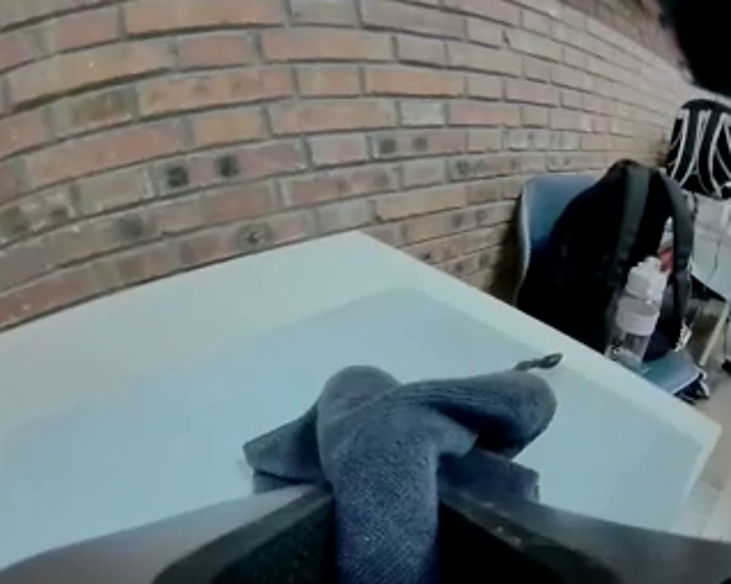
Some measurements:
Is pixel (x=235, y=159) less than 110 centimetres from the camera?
Yes.
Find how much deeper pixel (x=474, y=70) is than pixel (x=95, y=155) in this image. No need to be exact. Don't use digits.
Twenty-five centimetres.
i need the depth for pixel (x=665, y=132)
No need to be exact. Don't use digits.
One hundred twenty-one centimetres.
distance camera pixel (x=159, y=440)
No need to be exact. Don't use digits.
Twenty-three centimetres.
